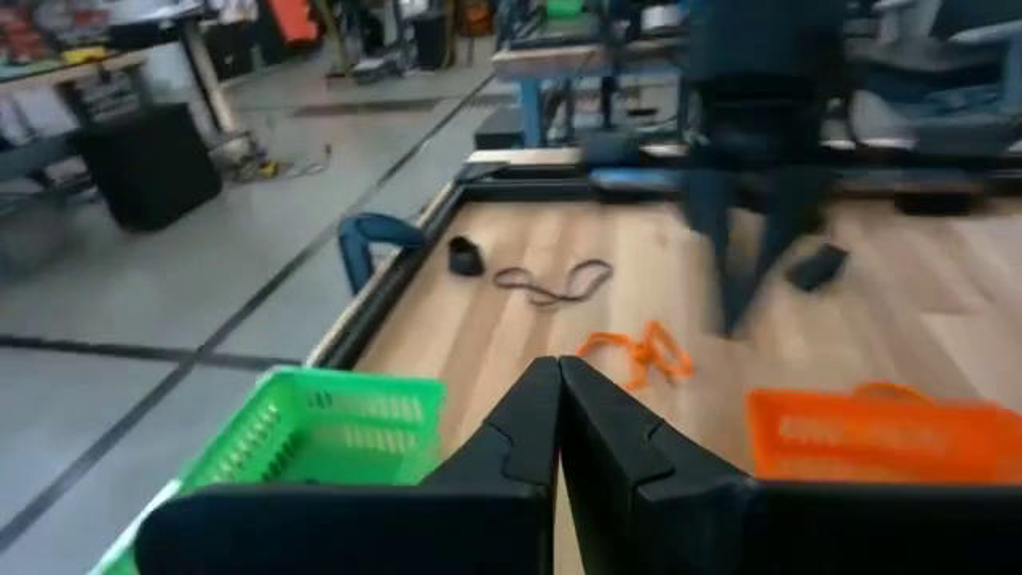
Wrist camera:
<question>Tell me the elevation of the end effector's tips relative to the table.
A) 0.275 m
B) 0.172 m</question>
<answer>B)</answer>
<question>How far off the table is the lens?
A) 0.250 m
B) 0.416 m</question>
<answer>A)</answer>
